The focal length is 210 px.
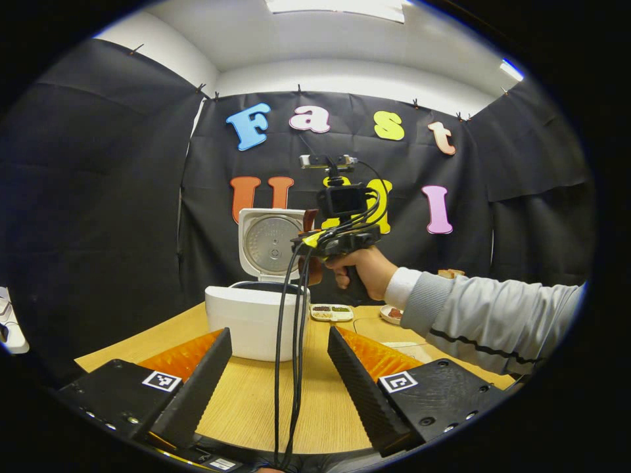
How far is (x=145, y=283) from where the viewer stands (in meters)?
0.660

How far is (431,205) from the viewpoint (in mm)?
920

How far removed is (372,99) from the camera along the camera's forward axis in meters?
0.924

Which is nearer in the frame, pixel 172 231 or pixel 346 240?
pixel 346 240

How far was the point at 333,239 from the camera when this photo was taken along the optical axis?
0.988 ft

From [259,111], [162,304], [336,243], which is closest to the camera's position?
[336,243]

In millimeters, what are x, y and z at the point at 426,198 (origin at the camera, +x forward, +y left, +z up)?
(928, -560, 216)

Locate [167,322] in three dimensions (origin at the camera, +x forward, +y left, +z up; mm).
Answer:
(441, 411, -280)

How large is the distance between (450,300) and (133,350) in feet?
1.907

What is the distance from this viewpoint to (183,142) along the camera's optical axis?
816 mm

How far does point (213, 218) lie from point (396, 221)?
0.851 metres

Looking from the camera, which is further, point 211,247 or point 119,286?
point 211,247

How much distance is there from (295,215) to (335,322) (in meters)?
0.405

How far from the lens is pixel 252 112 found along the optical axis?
3.007 ft

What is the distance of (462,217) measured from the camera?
907 mm

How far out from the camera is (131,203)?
0.585m

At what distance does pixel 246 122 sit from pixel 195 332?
1.093 meters

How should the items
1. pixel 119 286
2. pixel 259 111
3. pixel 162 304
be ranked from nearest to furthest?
pixel 119 286 < pixel 162 304 < pixel 259 111

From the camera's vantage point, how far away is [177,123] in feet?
2.423

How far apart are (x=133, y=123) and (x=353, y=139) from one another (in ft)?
3.349

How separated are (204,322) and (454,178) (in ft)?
4.309

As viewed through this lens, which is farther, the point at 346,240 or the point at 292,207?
the point at 292,207

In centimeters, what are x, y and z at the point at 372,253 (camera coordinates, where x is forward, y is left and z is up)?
(30.2, -8.5, -2.9)
